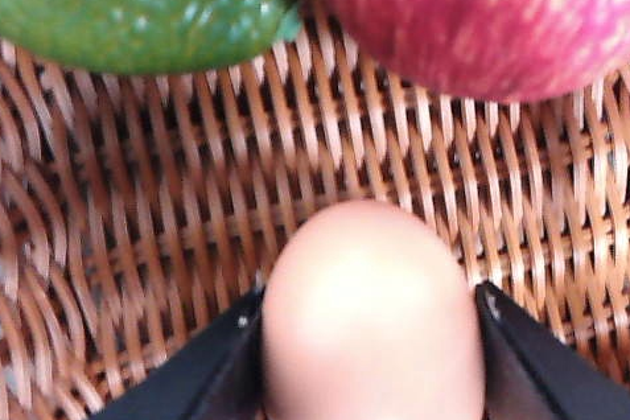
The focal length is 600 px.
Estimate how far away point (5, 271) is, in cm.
11.9
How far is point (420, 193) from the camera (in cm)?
14.0
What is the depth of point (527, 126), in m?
0.140
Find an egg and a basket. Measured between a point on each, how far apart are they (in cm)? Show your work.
Egg: pixel (374, 361), depth: about 10.1 cm
Basket: pixel (115, 206), depth: about 13.5 cm
Gap across the image: about 6.3 cm
Depth gap = 13.5 - 10.1 = 3.4 cm
Straight-line distance = sqrt(gap across the image^2 + depth gap^2) = sqrt(6.3^2 + 3.4^2) = 7.2 cm
